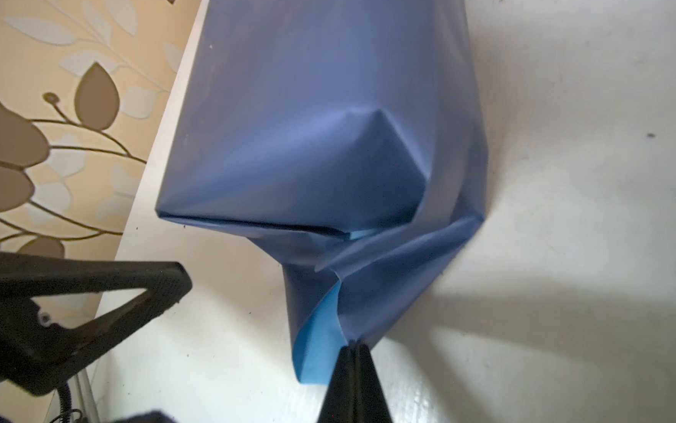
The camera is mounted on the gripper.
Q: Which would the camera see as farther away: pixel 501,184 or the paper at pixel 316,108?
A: Pixel 501,184.
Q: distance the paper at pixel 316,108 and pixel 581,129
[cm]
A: ~9.6cm.
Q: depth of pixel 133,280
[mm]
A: ~110mm.
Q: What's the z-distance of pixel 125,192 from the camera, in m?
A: ~0.539m.
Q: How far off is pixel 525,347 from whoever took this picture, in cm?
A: ~8.5cm.
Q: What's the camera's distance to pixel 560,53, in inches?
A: ~3.8in.
